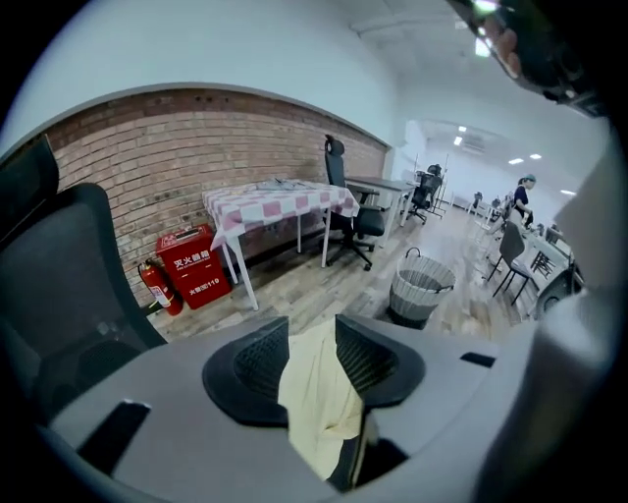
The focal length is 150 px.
The point at (x=309, y=214) is how far from the camera? Use metres. -> Approximately 1.618 m
Need the closer of the point at (x=261, y=122) and the point at (x=432, y=161) to the camera. -> The point at (x=261, y=122)
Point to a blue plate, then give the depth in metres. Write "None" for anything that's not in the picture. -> None
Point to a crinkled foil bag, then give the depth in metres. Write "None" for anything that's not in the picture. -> None
Locate the basket and estimate the distance from the camera (metres). Write "None" for anything that's not in the picture. -> (x=422, y=290), 0.629 m
